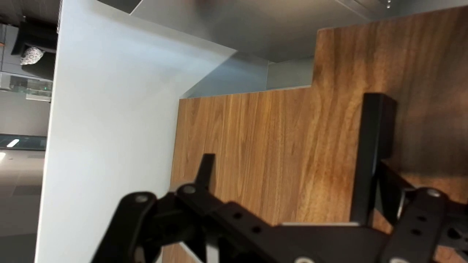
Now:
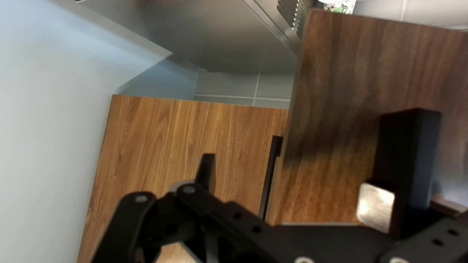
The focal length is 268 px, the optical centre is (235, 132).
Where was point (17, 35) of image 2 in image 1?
[94, 57]
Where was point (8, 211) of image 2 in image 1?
[100, 211]
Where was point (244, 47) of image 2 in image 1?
[301, 24]
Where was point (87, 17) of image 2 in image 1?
[150, 30]
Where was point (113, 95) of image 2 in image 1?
[180, 100]
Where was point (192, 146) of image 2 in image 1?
[244, 143]
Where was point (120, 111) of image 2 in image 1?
[185, 115]
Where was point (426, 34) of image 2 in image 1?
moved
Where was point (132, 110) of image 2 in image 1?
[194, 112]
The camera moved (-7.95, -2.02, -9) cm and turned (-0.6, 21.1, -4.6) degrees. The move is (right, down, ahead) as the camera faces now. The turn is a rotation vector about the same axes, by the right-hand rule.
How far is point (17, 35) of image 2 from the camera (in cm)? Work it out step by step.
In image 1: (94, 57)
Lens distortion: small
With the camera's turn undone = (94, 57) rotated by (0.6, -21.1, 4.6) degrees = (-62, 8)
Disparity in x = -62 - 17 = -79 px
Pixels from centre = -62 - 235 = -297 px
Depth = (focal length · move right - pixels from centre · move ahead) / disparity = (268 · (-7.95) - (-297) · (-9)) / (-79) = (-2130.6 - 2673) / (-79) = -4803.6 / (-79) = 60.8 cm
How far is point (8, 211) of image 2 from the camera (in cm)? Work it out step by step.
In image 1: (100, 211)
Lens distortion: small
With the camera's turn undone = (100, 211) rotated by (0.6, -21.1, 4.6) degrees = (-69, 214)
Disparity in x = -69 - 8 = -77 px
Pixels from centre = -69 - 235 = -304 px
Depth = (focal length · move right - pixels from centre · move ahead) / disparity = (268 · (-7.95) - (-304) · (-9)) / (-77) = (-2130.6 - 2736) / (-77) = -4866.6 / (-77) = 63.2 cm
